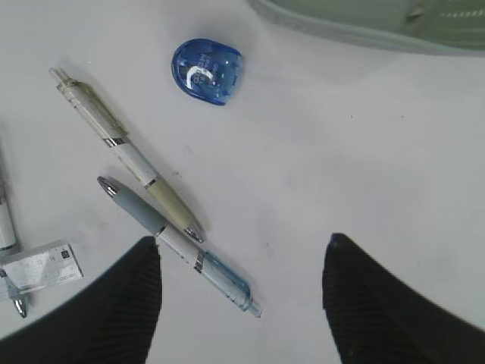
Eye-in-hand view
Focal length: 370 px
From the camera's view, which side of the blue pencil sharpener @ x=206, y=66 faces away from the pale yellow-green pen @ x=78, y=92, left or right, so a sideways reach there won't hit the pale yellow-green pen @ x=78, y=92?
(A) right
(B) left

A

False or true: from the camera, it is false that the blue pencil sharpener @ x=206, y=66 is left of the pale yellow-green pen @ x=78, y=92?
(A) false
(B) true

B

